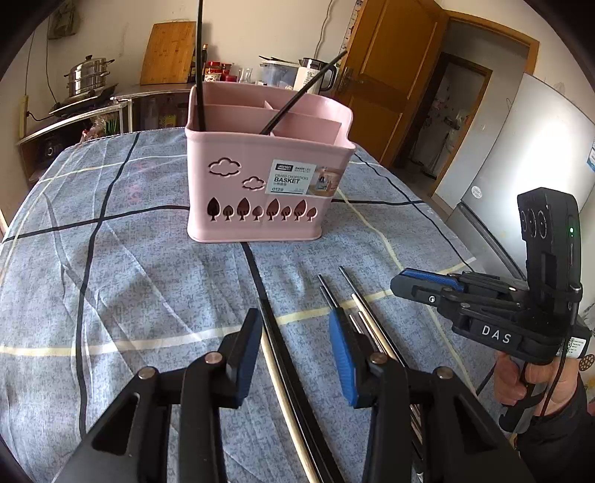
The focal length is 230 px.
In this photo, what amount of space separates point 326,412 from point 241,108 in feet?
0.826

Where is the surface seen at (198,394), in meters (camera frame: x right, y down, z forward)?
(-0.030, 0.043, 0.057)

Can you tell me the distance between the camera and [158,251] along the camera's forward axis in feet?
0.604

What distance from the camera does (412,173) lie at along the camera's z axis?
2.985 meters

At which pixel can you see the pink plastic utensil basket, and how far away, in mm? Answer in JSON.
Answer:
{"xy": [267, 164], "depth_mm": 173}

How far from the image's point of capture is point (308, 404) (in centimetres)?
13.3

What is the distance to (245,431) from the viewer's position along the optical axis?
0.365 feet

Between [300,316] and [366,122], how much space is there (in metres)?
1.622

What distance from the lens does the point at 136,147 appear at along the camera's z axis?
1.019ft

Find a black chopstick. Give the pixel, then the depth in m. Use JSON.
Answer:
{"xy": [277, 357], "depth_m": 0.152}

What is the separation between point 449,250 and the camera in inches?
12.32

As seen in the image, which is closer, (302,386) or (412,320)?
(302,386)

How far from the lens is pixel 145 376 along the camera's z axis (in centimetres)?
6.1

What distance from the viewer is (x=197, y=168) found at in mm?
159

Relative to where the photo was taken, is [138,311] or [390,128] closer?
[138,311]

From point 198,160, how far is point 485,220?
1051 millimetres

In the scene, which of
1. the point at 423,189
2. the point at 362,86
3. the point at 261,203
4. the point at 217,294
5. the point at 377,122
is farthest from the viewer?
the point at 423,189

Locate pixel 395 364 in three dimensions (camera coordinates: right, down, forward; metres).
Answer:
(0.037, 0.040, 0.071)

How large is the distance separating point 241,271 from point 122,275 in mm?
110
